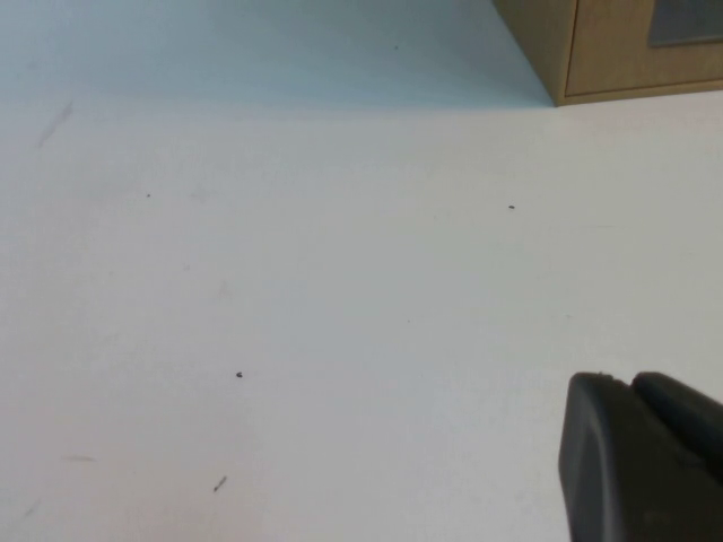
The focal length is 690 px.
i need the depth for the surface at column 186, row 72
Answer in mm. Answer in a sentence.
The z-distance from the camera to the surface at column 186, row 72 is 491 millimeters.
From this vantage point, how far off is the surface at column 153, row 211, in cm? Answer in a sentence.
The distance between the lens and the surface at column 153, row 211 is 37.9 centimeters.
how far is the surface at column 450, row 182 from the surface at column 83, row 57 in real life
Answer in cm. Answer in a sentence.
The direct distance between the surface at column 83, row 57 and the surface at column 450, row 182 works out to 32.5 centimeters.
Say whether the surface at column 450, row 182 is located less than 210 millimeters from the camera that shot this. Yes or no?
No
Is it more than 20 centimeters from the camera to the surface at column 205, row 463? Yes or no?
Yes
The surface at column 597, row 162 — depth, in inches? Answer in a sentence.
The estimated depth of the surface at column 597, row 162 from the camera is 14.5 inches.
